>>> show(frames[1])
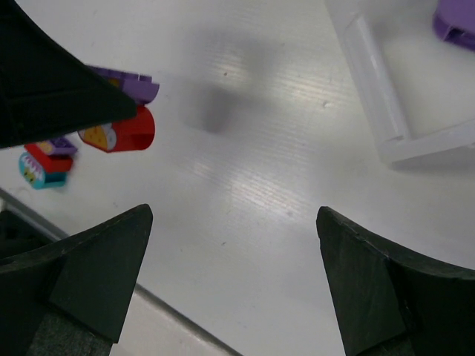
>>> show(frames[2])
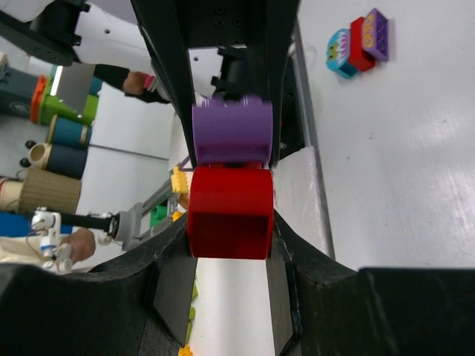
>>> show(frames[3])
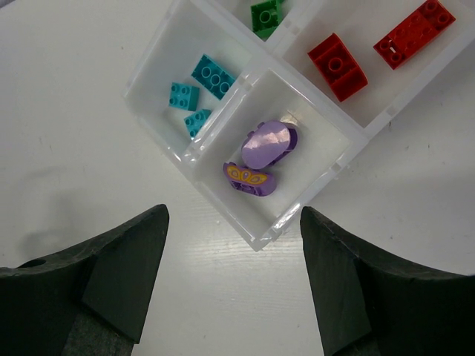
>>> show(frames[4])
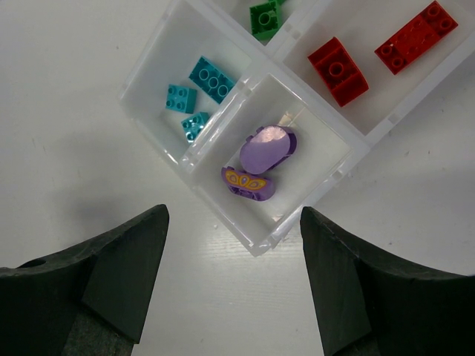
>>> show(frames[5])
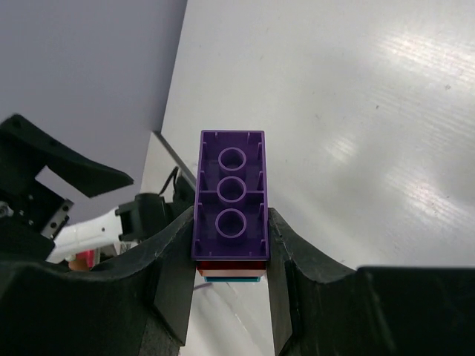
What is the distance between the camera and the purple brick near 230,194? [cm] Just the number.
13.6
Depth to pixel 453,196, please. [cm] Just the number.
25.3
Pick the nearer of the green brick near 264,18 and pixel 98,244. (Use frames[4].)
pixel 98,244
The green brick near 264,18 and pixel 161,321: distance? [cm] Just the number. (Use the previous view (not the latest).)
44.4
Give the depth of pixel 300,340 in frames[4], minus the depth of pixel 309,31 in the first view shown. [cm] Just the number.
10.6
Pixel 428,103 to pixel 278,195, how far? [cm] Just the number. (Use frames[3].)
18.7
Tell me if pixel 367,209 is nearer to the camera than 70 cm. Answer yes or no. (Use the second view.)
yes
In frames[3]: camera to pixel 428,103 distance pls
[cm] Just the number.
29.4
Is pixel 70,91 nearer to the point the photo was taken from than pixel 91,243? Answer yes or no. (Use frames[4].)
no
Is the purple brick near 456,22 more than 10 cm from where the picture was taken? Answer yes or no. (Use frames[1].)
yes
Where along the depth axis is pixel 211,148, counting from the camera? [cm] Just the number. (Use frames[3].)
30.6
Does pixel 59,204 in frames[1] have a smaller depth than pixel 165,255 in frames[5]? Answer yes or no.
no
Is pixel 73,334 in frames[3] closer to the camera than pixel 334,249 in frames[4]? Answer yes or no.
yes
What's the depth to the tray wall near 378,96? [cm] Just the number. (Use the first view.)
20.7
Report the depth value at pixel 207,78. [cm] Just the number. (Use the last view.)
56.1
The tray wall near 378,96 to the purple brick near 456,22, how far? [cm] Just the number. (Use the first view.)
6.3
